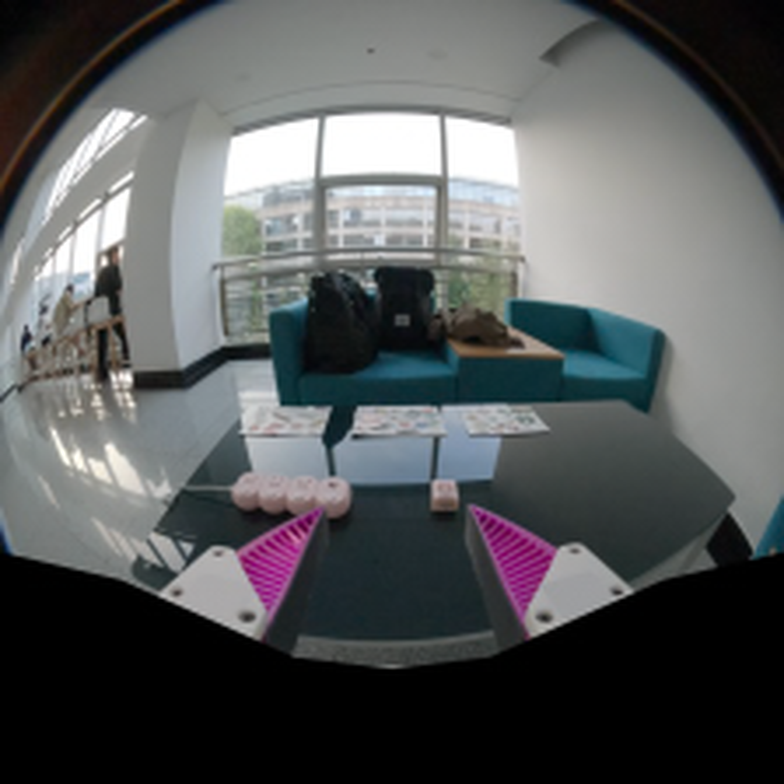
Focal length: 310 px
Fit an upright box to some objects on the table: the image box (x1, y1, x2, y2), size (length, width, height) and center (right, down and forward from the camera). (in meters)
pink cube: [315, 476, 354, 518]; [0.061, 0.049, 0.036]; [-0.085, 0.165, 0.439] m
pink cube: [287, 476, 318, 514]; [0.065, 0.044, 0.037]; [-0.136, 0.163, 0.441] m
pink cube: [430, 480, 458, 511]; [0.040, 0.036, 0.032]; [0.081, 0.164, 0.447] m

